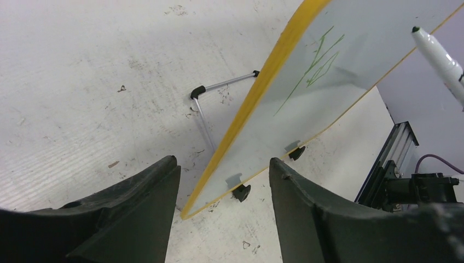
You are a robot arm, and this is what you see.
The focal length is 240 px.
Q1. Given the board at (345, 41), is the white marker at (447, 67) left or right of it in the image?
A1. right

Q2. moving the gripper 2 cm forward: do the fingertips end up short of the white marker at (447, 67)? Reply YES or NO.
A2. YES

